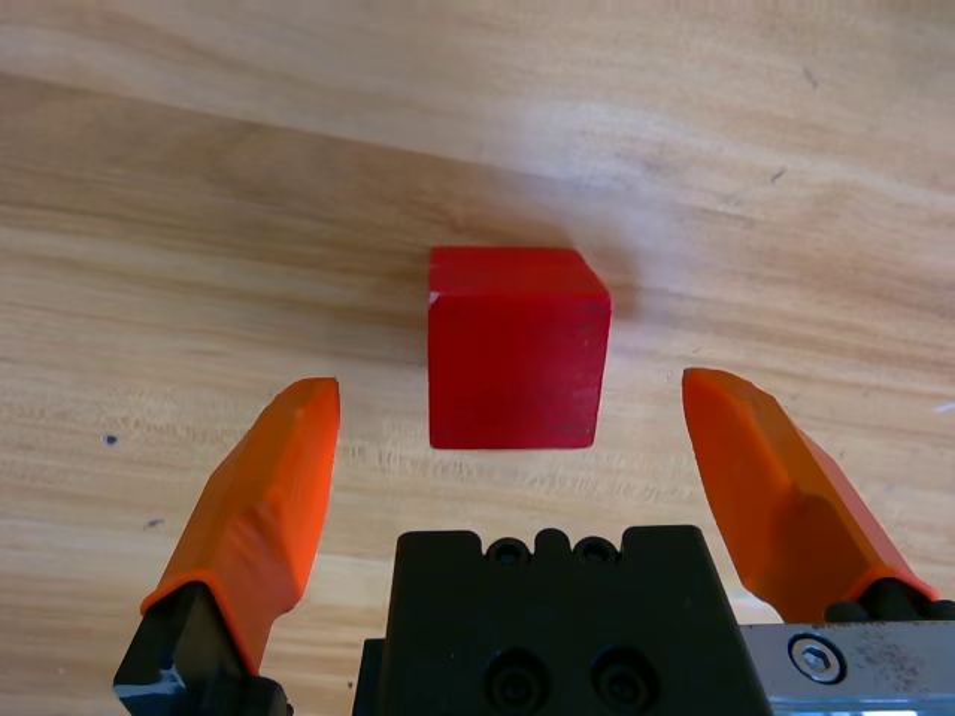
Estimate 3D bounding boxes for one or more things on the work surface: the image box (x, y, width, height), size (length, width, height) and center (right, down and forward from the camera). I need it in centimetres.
red cube: [428, 248, 184, 201]; [3.9, 3.9, 4.2]; [0.8, -0.6, 15.0] cm

